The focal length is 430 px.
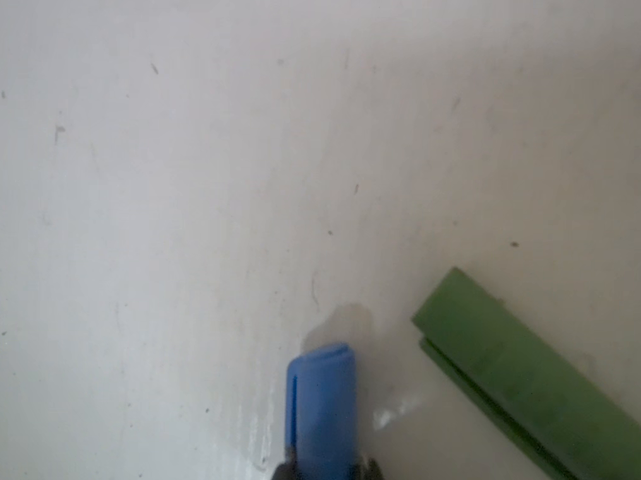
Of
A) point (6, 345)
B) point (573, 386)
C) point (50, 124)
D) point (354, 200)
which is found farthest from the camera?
point (6, 345)

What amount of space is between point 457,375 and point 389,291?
0.067 feet

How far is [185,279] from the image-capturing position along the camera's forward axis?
0.112 metres

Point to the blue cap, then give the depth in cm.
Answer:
(321,401), 8.8 cm

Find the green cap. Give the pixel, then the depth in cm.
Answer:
(576, 421), 6.8 cm

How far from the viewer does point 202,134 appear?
0.105m

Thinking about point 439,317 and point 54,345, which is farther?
point 54,345

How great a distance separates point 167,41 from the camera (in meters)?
0.107

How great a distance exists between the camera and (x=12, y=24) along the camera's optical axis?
133 mm

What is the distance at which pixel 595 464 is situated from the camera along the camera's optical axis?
0.223ft

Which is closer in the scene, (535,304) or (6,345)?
(535,304)

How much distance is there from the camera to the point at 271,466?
0.108 meters

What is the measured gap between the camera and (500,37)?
77 millimetres

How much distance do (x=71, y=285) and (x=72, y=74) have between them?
0.059 metres

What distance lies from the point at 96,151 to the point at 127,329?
0.159 ft

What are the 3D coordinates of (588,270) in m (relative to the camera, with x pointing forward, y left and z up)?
(0.075, -0.048, -0.005)

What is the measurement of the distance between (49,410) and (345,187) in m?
0.126

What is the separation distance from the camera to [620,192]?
7.2 cm

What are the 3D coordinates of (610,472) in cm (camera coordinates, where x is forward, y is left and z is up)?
(6.7, -4.7, -3.5)
